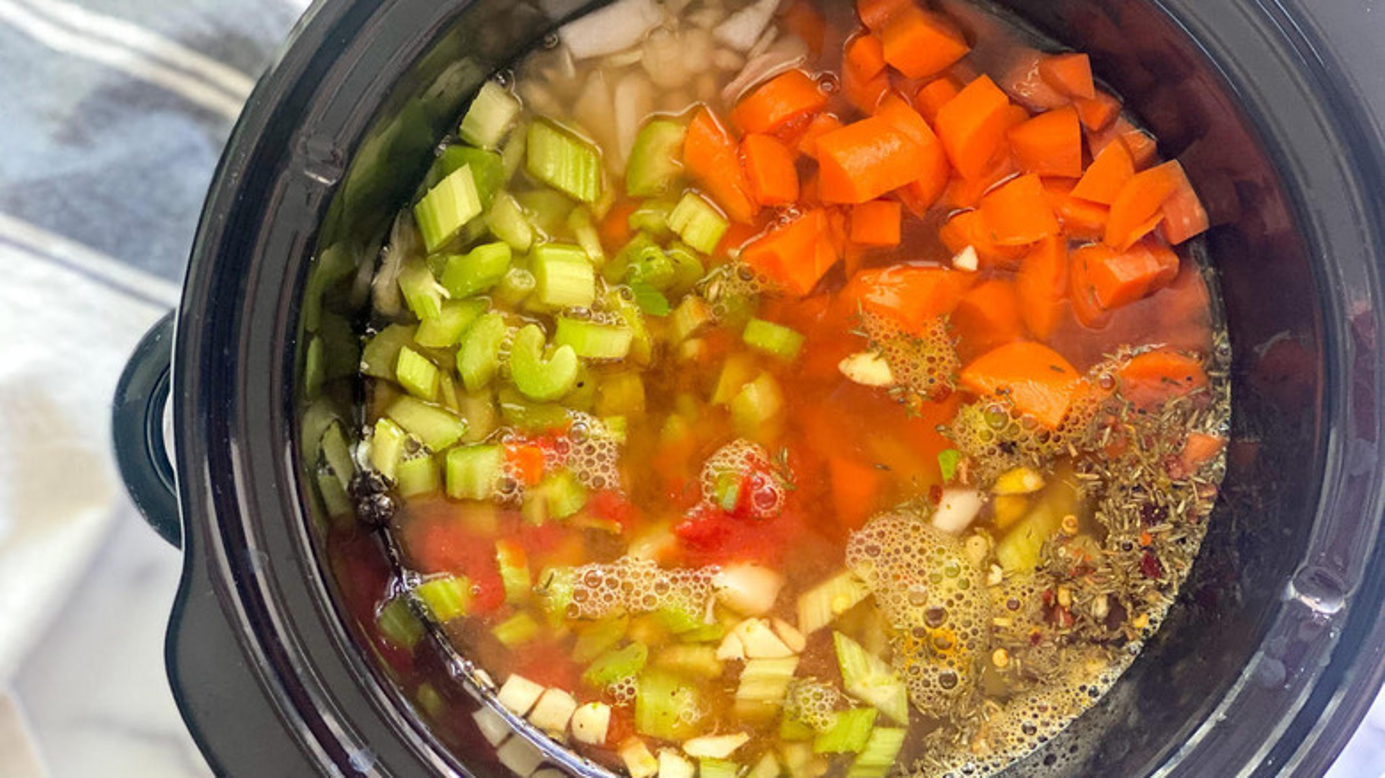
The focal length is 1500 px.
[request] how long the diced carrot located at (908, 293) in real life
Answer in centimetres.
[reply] About 3.2 cm.
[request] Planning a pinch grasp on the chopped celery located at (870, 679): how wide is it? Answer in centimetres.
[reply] About 1.3 cm.
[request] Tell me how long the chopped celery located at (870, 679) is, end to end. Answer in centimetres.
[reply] About 3.1 cm.
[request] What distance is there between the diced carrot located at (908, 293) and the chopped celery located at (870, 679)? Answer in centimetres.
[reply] About 10.3 cm.
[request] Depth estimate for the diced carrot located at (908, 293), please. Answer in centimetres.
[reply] About 39.7 cm.
